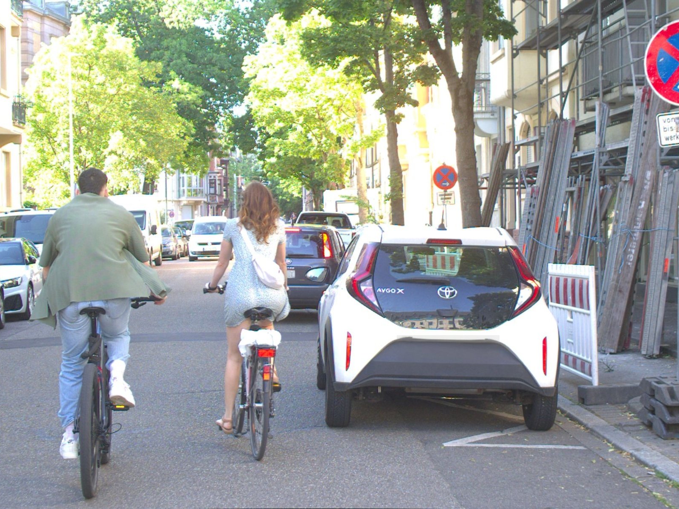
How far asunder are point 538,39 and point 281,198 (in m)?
24.2

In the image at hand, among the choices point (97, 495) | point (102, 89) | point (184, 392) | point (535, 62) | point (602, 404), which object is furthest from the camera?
point (102, 89)

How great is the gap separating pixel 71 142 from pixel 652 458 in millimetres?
59445

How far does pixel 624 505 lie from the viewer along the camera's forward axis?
27.1 feet

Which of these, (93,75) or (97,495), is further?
(93,75)

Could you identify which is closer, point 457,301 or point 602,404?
point 457,301

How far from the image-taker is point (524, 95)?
33.0 metres

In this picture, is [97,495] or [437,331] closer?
[97,495]

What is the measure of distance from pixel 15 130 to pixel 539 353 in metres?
34.4

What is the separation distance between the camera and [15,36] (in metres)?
42.2

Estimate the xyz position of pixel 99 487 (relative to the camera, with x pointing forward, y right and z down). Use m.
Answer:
(8.06, -1.33, 1.28)

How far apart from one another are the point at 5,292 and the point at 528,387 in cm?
1310

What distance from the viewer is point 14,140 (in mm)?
44941

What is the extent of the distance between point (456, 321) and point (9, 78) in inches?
1267

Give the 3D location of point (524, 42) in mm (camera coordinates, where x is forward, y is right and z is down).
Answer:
(29673, 3759, -4285)

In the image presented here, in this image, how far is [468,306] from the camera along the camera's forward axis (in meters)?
10.5

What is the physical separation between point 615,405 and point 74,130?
5738cm

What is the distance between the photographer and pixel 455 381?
10372 mm

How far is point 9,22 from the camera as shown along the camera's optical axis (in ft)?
133

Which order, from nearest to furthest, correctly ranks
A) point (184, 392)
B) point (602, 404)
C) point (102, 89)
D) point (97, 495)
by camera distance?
point (97, 495) → point (602, 404) → point (184, 392) → point (102, 89)

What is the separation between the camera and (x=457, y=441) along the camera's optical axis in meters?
10.6

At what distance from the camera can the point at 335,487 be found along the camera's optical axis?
8.67 meters

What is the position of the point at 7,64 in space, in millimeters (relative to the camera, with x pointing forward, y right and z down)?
(40354, -9269, -5262)
